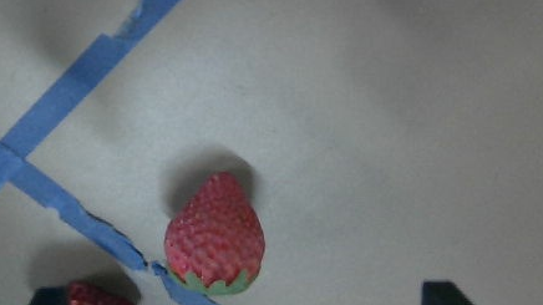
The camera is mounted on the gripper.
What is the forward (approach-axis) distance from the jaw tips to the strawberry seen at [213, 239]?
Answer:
It's 0.012 meters.
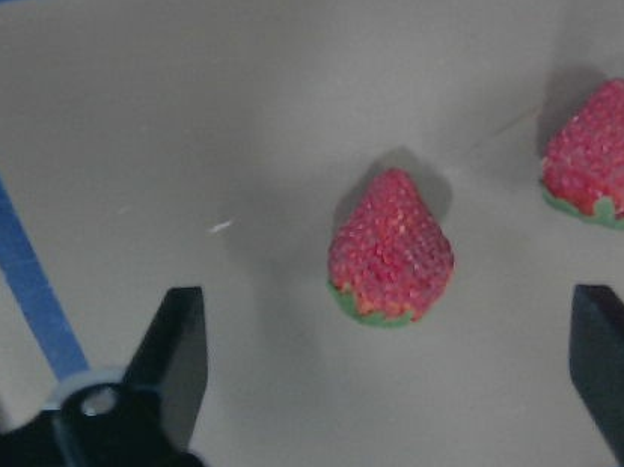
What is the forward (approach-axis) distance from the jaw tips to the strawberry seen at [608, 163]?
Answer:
It's 0.011 meters.
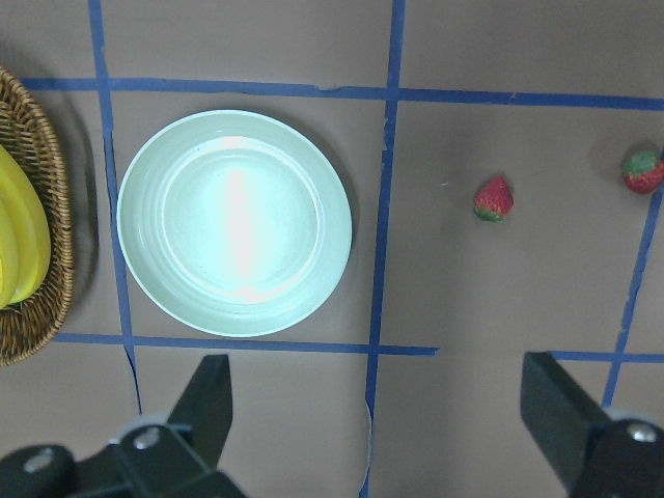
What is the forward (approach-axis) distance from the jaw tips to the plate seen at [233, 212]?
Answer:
It's 0.268 meters.
